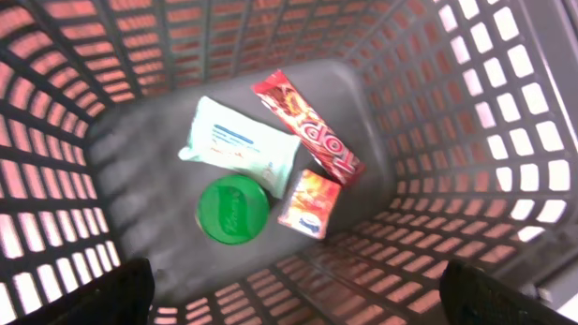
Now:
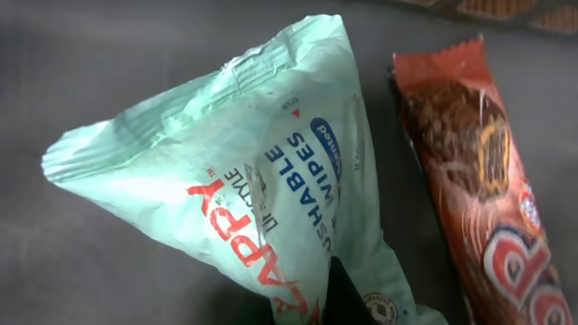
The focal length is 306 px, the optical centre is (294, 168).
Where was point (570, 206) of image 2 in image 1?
[340, 109]
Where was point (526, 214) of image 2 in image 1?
[312, 116]
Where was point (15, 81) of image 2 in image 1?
[156, 128]
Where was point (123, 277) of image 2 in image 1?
[199, 170]
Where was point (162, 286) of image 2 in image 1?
[210, 169]
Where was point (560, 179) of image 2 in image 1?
[332, 101]
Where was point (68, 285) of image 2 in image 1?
[187, 175]
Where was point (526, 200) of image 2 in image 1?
[310, 112]
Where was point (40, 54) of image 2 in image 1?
[159, 120]
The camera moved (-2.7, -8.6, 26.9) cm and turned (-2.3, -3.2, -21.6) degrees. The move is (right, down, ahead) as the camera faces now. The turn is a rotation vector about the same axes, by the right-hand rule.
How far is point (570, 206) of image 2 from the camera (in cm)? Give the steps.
Match in image 1: (340, 109)
Lens distortion: small
With the camera's turn undone = (340, 109) rotated by (2.3, 3.2, 21.6) degrees = (379, 120)
Shift in x = 379 - 570 = -191 px
Pixels from centre = 379 - 294 = 85 px
Depth = (focal length * move right - pixels from centre * move ahead) / shift = (306 * (-2.7) - 85 * 26.9) / (-191) = (-826.2 - 2286.5) / (-191) = -3112.7 / (-191) = 16.3 cm
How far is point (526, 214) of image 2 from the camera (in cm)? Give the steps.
Match in image 1: (312, 116)
Lens distortion: small
With the camera's turn undone = (312, 116) rotated by (2.3, 3.2, 21.6) degrees = (349, 117)
Shift in x = 349 - 526 = -177 px
Pixels from centre = 349 - 294 = 55 px
Depth = (focal length * move right - pixels from centre * move ahead) / shift = (306 * (-2.7) - 55 * 26.9) / (-177) = (-826.2 - 1479.5) / (-177) = -2305.7 / (-177) = 13.0 cm
